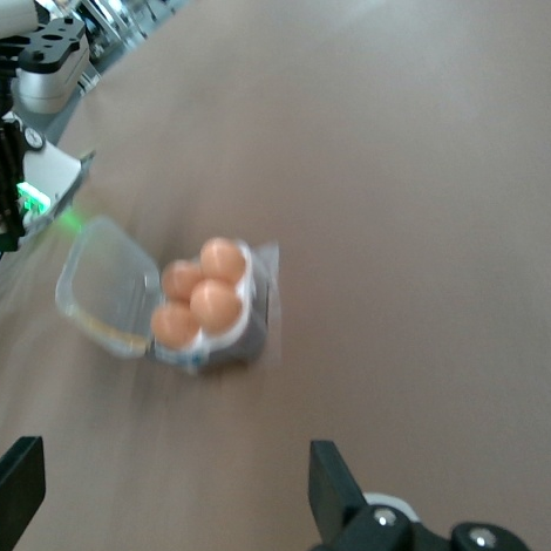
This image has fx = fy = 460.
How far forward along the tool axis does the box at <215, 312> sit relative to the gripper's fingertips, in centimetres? 20.4 centimetres
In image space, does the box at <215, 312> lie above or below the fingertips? above
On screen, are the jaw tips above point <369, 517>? yes
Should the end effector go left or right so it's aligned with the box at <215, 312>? right
